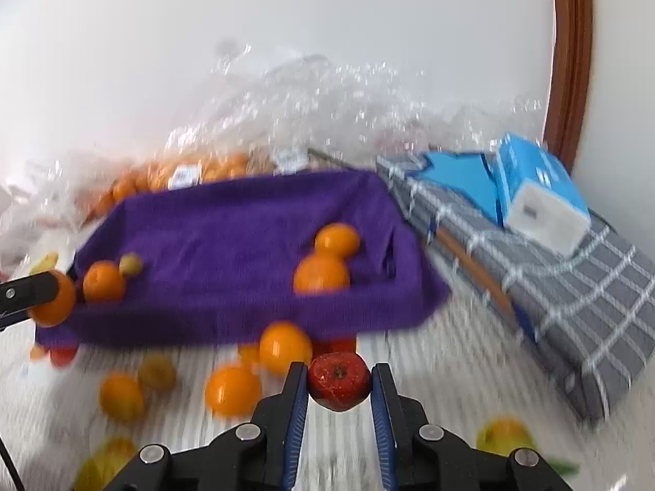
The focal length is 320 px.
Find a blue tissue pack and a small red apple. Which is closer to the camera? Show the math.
Blue tissue pack: at (539, 189), depth ≈ 23.3 cm
Small red apple: at (339, 387), depth ≈ 10.7 cm
Compare the depths: 10.7 < 23.3
Closer: small red apple
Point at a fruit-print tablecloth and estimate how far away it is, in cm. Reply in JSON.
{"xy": [488, 404], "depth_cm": 17.7}
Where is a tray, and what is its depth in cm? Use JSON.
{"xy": [240, 245], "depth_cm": 29.7}
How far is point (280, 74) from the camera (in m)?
0.39
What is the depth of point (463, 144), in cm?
41.9
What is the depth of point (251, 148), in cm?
41.7
